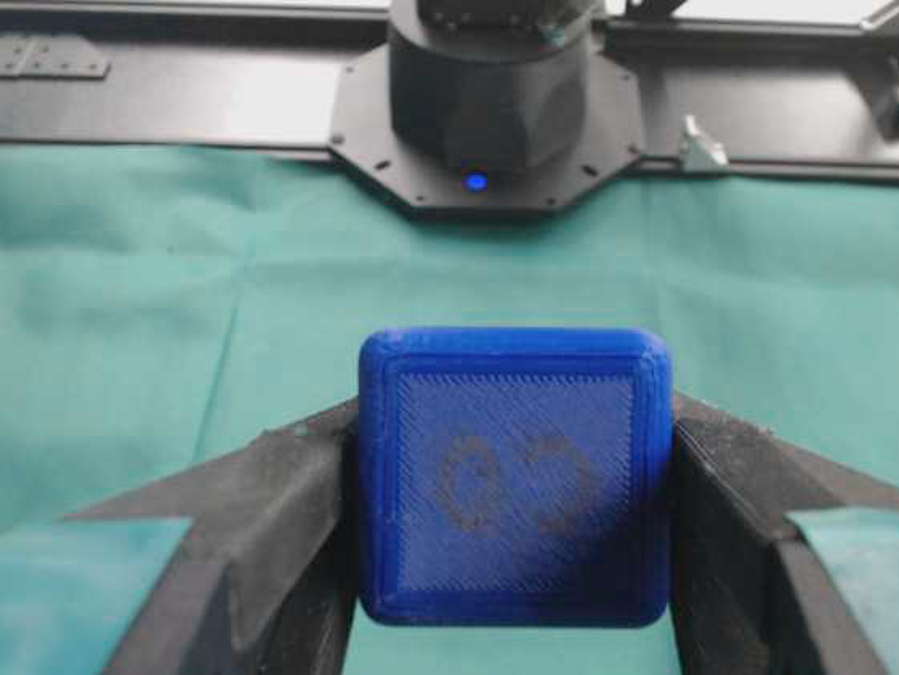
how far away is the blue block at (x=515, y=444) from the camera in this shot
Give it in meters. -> 0.138
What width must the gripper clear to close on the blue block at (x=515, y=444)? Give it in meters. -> 0.041
